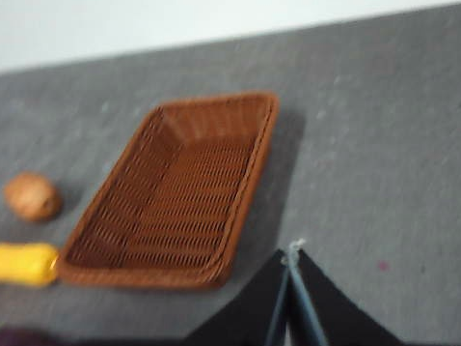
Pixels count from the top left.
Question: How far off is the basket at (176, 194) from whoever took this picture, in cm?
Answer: 55.4 cm

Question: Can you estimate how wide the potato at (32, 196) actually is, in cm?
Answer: 7.2 cm

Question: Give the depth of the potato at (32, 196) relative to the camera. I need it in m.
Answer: 0.557 m

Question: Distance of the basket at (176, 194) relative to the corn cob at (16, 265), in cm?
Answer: 19.0 cm

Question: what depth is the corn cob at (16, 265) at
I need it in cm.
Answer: 49.1 cm

